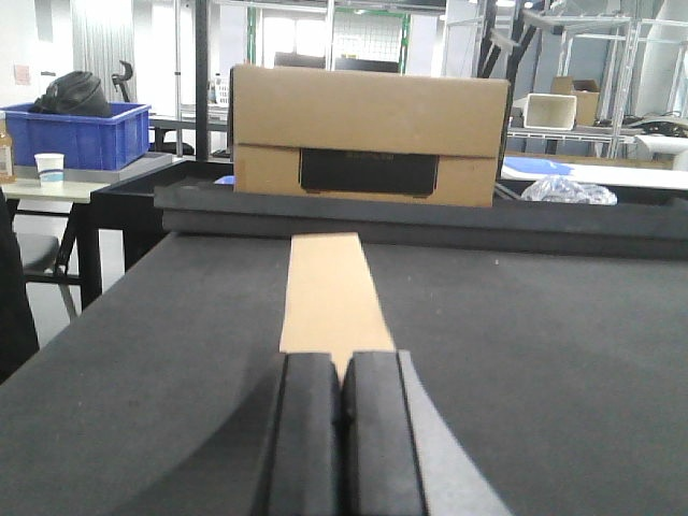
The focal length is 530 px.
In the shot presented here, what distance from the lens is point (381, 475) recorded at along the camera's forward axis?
0.079 meters

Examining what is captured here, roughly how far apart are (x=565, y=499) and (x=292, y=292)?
9.71 inches

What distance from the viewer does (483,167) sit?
969mm

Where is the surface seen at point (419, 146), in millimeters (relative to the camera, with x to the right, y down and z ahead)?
(160, -158, 943)

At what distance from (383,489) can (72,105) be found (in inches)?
71.06

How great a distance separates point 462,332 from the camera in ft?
2.054

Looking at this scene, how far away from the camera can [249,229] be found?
95.5 centimetres

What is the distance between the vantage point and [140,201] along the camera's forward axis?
138.0 cm

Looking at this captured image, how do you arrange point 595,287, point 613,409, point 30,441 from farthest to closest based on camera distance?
point 595,287 → point 613,409 → point 30,441

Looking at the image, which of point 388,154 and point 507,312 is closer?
point 507,312

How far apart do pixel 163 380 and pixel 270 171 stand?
521 mm

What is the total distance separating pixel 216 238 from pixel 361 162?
0.294 meters

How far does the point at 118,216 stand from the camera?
4.571 ft

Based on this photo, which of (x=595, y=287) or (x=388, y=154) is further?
(x=388, y=154)

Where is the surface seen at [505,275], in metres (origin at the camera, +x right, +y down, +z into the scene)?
(0.275, 0.063, 0.830)

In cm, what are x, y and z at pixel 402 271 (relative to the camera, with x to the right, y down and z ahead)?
(11.4, 5.7, 82.6)

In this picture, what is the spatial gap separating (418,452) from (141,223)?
1.411 meters

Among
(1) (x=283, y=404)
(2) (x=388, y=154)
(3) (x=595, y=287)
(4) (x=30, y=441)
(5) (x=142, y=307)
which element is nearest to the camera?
(1) (x=283, y=404)

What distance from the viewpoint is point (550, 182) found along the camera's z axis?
1.797 m

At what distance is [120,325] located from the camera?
1.987 ft

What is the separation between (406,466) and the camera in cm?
8.0

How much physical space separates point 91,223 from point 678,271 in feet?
4.343
